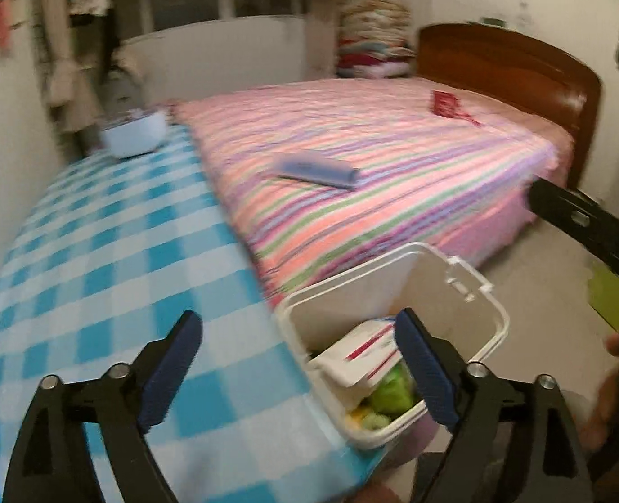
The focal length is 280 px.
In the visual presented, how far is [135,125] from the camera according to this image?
59.3 centimetres

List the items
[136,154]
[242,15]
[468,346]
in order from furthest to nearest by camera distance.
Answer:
1. [242,15]
2. [136,154]
3. [468,346]

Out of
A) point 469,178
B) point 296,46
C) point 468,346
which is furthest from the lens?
point 296,46

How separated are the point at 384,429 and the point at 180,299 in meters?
0.25

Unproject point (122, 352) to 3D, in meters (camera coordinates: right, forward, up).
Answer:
(-0.196, 0.230, -0.109)

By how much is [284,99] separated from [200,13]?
1934 millimetres

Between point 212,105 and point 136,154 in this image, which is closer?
point 136,154

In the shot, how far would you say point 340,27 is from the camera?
6.919 feet

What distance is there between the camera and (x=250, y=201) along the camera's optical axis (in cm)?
45.6

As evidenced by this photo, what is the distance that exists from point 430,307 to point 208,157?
1.985 ft

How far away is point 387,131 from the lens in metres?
0.68

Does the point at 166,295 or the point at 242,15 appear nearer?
the point at 166,295

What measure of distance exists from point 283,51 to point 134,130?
2449mm

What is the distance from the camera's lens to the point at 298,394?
0.21 meters

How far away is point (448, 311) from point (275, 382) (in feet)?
0.77

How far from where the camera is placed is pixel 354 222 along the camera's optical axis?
15.34 inches

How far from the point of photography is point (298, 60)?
2.44 m

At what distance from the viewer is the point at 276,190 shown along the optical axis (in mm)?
452

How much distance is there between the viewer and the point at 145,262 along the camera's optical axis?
335mm

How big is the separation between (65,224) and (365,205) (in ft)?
2.00

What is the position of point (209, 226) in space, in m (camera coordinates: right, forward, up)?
(-0.146, 0.388, 0.036)

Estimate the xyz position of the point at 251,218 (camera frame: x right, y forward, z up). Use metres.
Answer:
(-0.091, 0.430, 0.052)

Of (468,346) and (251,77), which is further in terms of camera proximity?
(251,77)
